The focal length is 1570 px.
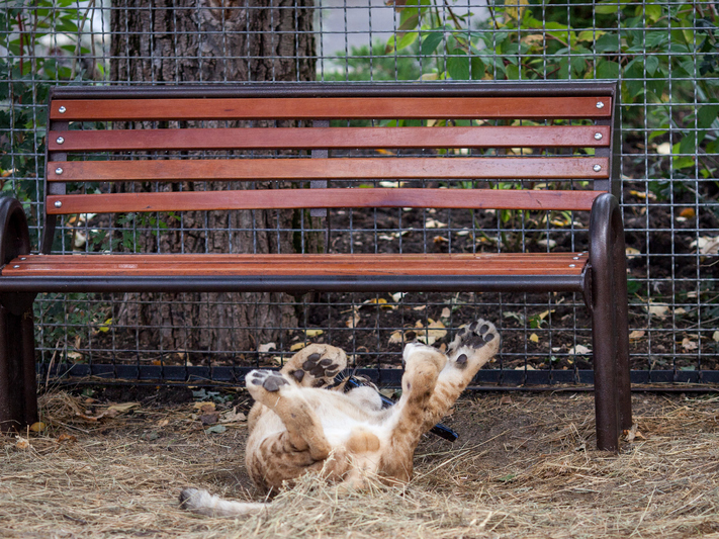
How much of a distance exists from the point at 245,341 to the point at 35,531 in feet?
13.5

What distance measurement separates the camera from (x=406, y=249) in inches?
402

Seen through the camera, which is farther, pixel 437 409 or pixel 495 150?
pixel 495 150

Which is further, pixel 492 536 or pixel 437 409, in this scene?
pixel 437 409

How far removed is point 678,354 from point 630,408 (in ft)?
4.53

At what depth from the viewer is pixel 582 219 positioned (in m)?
11.3

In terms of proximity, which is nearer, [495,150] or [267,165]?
[267,165]

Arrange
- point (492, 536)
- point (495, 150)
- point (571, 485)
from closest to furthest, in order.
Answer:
point (492, 536) → point (571, 485) → point (495, 150)

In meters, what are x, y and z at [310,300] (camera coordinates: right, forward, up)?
(-0.28, 9.17, -0.18)

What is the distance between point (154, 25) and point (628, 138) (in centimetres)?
839

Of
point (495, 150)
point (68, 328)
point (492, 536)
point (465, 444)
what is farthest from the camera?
point (495, 150)

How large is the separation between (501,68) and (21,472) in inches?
146

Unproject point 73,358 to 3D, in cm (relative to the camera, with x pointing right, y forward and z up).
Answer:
(-151, 829, -47)

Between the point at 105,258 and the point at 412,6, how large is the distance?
2130mm

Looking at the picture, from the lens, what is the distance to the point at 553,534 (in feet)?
14.3

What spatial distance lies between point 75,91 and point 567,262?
102 inches

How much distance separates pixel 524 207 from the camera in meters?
6.63

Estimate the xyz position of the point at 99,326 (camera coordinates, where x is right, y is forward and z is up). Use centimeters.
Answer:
(-129, 782, -28)

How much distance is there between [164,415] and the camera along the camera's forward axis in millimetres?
7339

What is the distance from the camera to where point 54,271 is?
5660 mm

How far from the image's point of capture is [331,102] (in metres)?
7.06

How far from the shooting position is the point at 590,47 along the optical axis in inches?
365

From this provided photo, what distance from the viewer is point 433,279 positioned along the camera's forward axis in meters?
5.32
